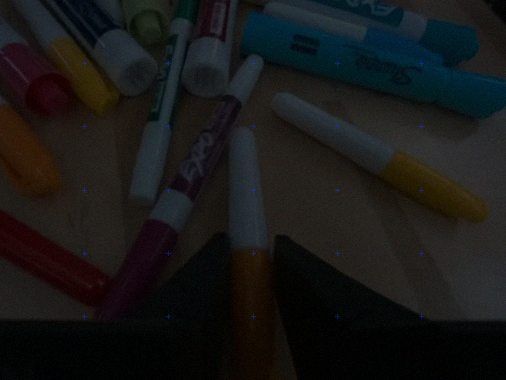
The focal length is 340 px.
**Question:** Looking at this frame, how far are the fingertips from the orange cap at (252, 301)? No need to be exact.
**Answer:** approx 2 cm

